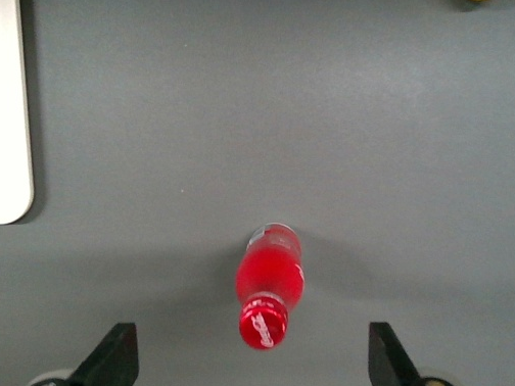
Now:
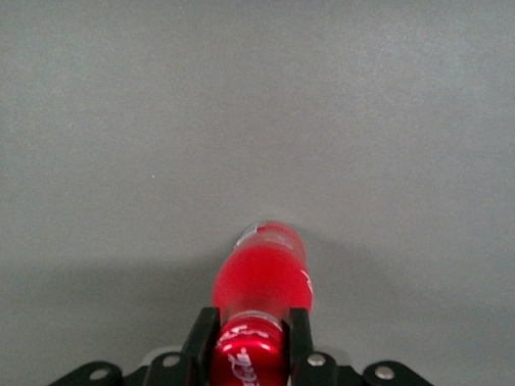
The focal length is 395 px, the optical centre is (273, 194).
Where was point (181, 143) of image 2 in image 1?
[203, 165]
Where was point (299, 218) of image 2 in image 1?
[296, 221]
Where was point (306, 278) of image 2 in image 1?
[299, 270]
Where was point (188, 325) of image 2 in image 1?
[212, 304]
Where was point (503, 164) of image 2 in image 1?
[451, 177]
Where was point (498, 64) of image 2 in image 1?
[447, 101]
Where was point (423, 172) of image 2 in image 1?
[390, 184]
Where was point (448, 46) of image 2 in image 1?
[408, 87]
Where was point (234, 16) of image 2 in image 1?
[243, 66]
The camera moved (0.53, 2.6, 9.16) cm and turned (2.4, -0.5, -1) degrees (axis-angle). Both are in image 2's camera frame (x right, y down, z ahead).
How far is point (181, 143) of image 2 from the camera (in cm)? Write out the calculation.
Same point in image 1: (203, 165)
Lens distortion: small
Without the rotation = (203, 165) rotated by (-2.4, 0.5, 1) degrees = (207, 180)
Disparity in y = 180 − 143 = 37 px
Pixels from centre = 180 − 194 = -14 px
Depth = (focal length × move down − pixels from centre × move ahead) ÷ disparity = (395 × 2.6 − (-14) × 9.16) ÷ 37 = (1027 − (-128.24)) ÷ 37 = 1155.24 ÷ 37 = 31.2 cm
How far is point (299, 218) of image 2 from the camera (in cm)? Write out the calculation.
Same point in image 1: (296, 221)
Lens distortion: small
Without the rotation = (296, 221) rotated by (-2.4, 0.5, 1) degrees = (299, 238)
Disparity in y = 238 − 218 = 20 px
Pixels from centre = 238 − 194 = 44 px
Depth = (focal length × move down − pixels from centre × move ahead) ÷ disparity = (395 × 2.6 − 44 × 9.16) ÷ 20 = (1027 − 403.04) ÷ 20 = 623.96 ÷ 20 = 31.2 cm
